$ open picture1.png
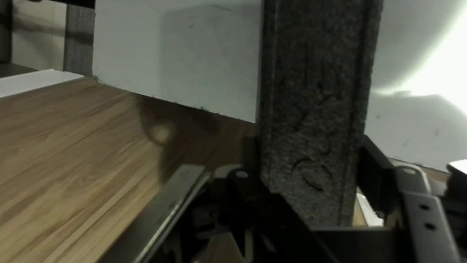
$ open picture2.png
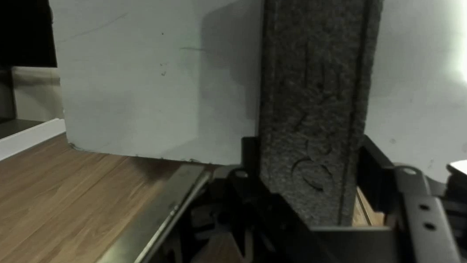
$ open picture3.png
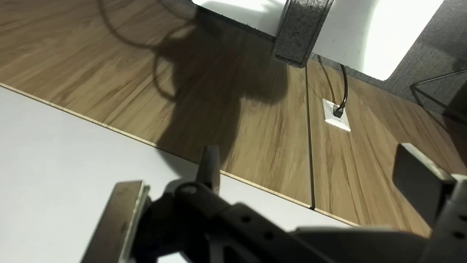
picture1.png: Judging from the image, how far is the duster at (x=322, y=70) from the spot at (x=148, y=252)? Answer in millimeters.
106
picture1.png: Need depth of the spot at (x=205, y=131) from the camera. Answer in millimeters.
1055
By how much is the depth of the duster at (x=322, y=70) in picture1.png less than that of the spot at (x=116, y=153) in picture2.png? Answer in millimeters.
75
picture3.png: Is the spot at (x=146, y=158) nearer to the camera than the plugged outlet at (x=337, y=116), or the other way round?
spot at (x=146, y=158)
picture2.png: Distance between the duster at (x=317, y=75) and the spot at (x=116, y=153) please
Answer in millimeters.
145
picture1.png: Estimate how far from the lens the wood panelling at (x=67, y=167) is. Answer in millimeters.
704
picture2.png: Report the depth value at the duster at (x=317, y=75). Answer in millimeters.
148
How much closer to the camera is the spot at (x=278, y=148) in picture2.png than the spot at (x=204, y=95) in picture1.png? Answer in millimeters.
75
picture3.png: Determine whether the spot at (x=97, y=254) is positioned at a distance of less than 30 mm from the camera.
No
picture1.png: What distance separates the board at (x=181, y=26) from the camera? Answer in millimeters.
224
